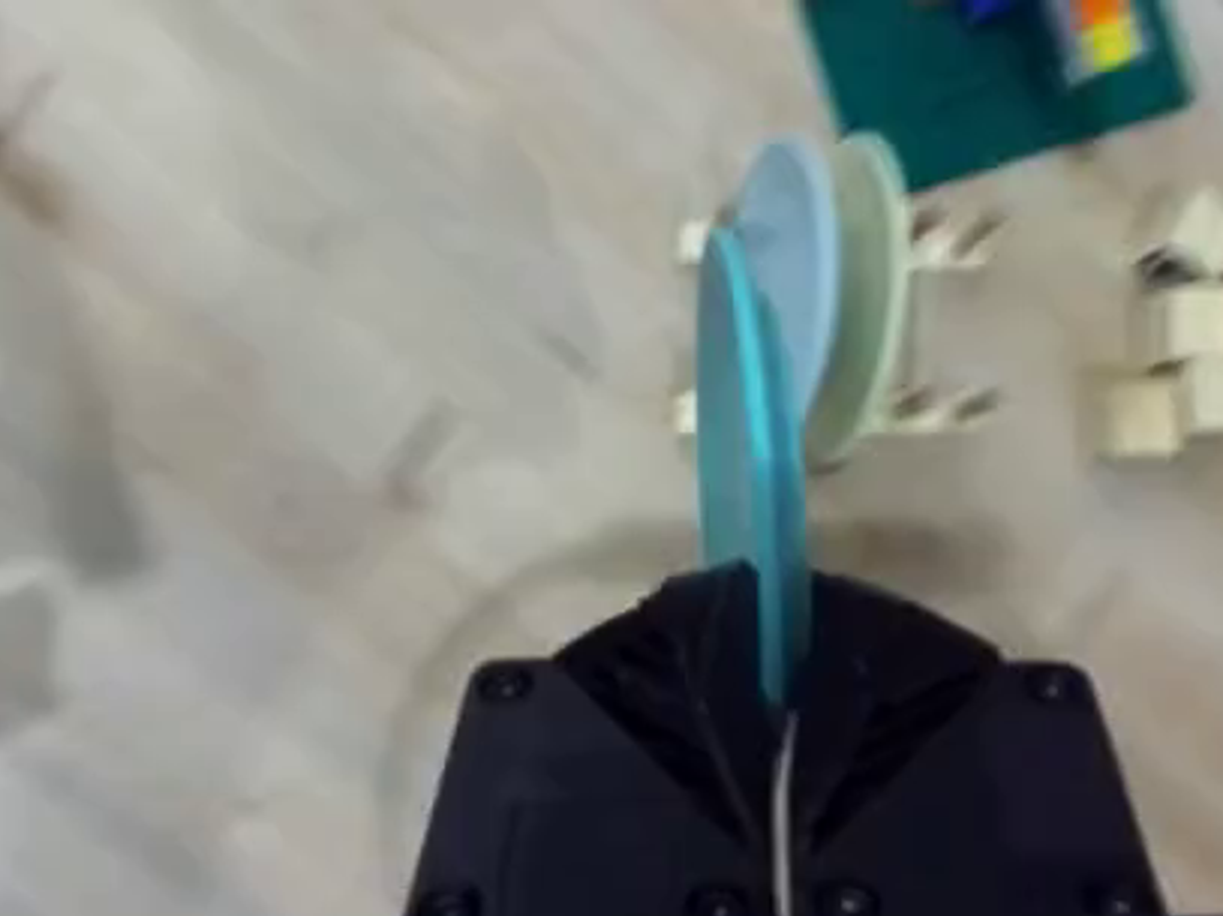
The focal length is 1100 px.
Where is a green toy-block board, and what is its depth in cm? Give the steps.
Position in the image: (948, 85)
Edge pixels: (830, 94), (1191, 94)
Span in the image = 1191 - 830 = 361 px
Real span ≈ 16.5 cm
Distance = focal length * real span / span in the image = 1100 * 16.5 / 361 = 50.3 cm
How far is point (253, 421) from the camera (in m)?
0.425
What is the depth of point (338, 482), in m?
0.430
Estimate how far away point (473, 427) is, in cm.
43.9
